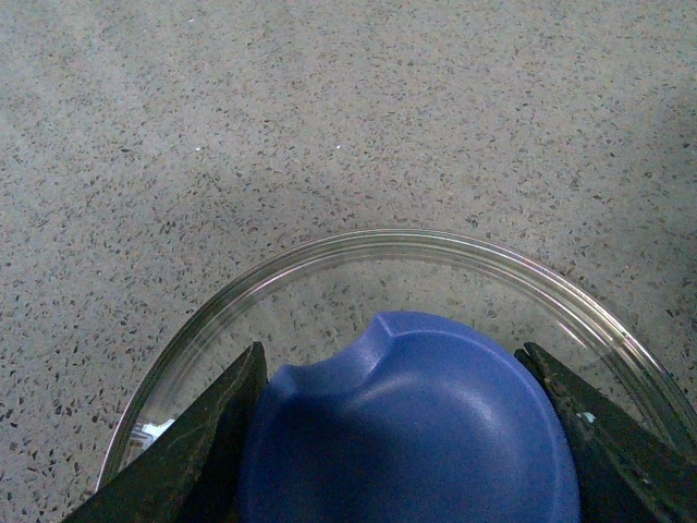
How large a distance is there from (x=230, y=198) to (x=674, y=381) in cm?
16.5

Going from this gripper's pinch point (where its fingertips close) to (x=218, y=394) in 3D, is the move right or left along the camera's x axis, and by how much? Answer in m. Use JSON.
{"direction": "left", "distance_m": 0.032}

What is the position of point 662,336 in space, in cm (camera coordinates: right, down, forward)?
(9.9, 2.1, 13.5)

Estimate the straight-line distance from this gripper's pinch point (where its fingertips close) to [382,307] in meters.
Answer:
0.048

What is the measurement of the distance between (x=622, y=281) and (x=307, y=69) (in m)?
0.179

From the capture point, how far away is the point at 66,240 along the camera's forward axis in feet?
0.583

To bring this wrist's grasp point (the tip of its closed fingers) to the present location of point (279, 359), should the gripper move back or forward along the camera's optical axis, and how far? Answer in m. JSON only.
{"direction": "forward", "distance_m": 0.039}

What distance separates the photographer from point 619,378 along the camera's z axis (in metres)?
0.126

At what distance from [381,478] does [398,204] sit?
0.113 metres

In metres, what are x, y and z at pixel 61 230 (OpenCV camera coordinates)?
(-0.120, -0.016, 0.181)

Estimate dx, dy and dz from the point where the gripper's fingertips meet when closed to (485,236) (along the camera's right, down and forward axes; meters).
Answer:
(0.042, -0.033, 0.059)

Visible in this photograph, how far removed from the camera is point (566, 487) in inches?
2.82

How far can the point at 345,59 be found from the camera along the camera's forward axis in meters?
0.232

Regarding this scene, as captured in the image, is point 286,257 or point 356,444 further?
point 286,257

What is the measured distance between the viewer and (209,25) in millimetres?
264

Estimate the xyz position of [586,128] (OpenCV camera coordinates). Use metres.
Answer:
(0.105, -0.061, 0.188)

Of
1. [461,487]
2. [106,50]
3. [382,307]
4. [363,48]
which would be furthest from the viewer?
[106,50]

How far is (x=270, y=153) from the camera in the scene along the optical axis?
195 millimetres

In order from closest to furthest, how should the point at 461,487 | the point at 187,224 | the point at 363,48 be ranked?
the point at 461,487, the point at 187,224, the point at 363,48

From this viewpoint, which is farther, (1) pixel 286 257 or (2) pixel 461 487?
(1) pixel 286 257

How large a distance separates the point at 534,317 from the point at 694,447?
0.168ft

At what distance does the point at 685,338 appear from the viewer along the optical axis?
0.134 metres

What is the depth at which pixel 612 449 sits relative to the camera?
68mm

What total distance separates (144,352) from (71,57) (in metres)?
0.214

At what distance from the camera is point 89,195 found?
7.52 inches

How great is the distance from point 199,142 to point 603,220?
17.6cm

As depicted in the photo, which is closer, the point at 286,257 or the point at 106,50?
the point at 286,257
